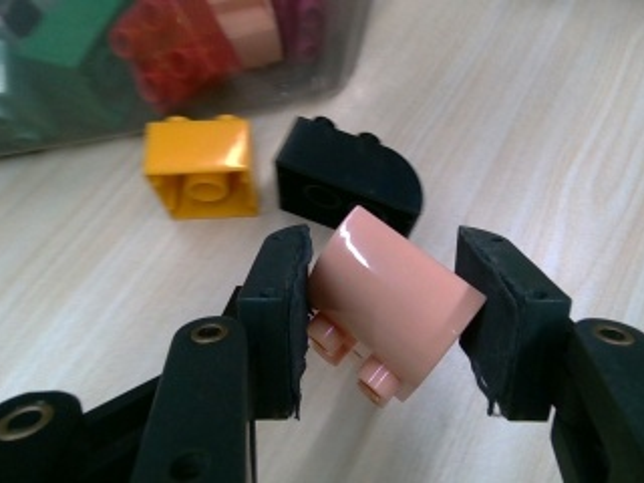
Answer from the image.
Width-wise, the pink rounded brick comes in at three centimetres.
The actual distance between the table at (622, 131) and the pink rounded brick at (391, 296) is close to sixteen centimetres.
